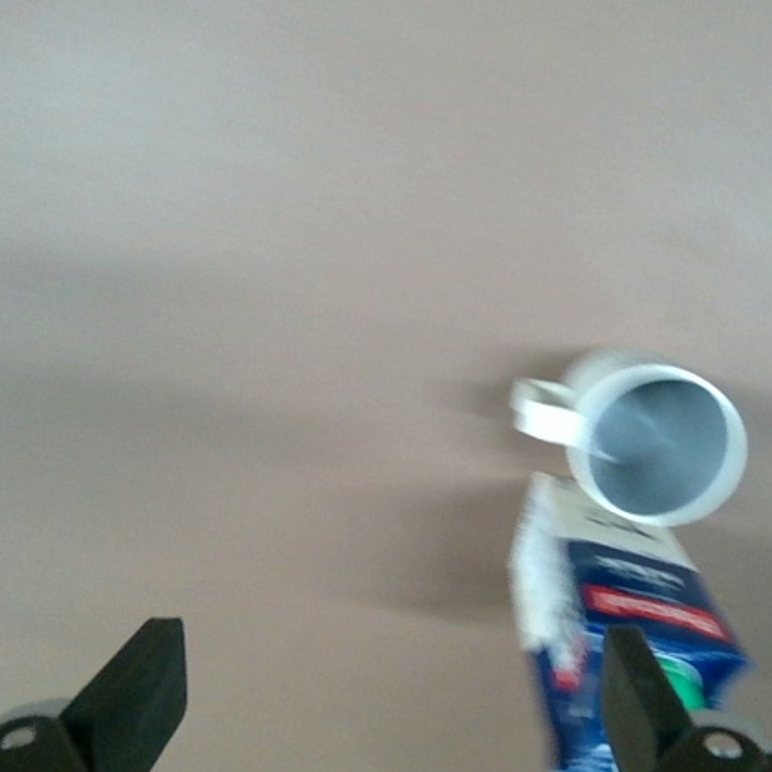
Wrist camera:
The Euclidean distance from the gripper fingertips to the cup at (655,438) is 33 cm.
